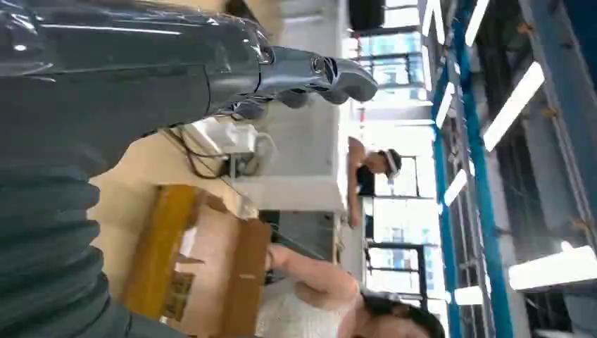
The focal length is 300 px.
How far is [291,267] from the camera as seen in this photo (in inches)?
37.44

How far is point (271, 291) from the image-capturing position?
1007 millimetres

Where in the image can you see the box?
(169,253)
